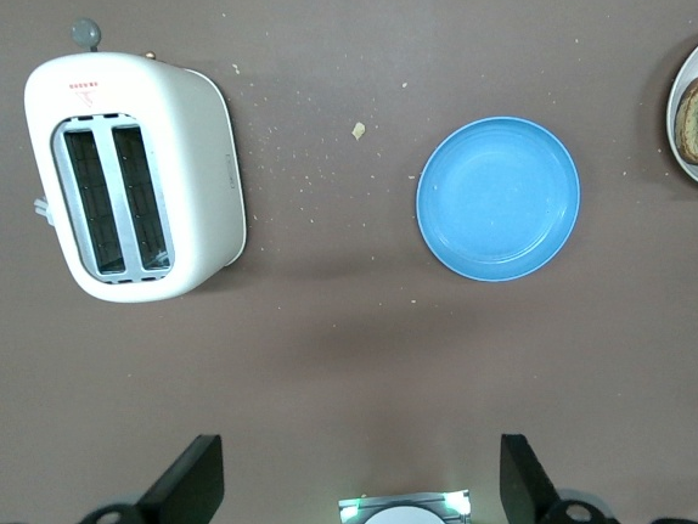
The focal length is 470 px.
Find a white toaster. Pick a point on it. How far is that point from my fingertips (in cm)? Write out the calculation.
Where the fingertips would meet: at (363, 444), depth ≈ 16.4 cm
White toaster: at (130, 133), depth ≈ 42.9 cm
Ahead = object depth − fingertip depth = 42.9 − 16.4 = 26.5 cm
Right of the fingertips ≈ -23.1 cm
Down from the fingertips ≈ -18.5 cm
Total distance = √(ahead² + right² + down²) = √(26.5² + (-23.1)² + (-18.5)²) = 39.7 cm
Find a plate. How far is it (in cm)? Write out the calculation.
Pixel: (499, 195)
Edge pixels: (498, 117), (498, 280)
Size in pixels = 280 − 117 = 163 px
True size ≈ 19.7 cm
Distance = focal length × true size ÷ size in pixels = 470 × 19.7 ÷ 163 = 56.8 cm
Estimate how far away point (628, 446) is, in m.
0.687
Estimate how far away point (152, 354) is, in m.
0.629
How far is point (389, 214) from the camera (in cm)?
58.9
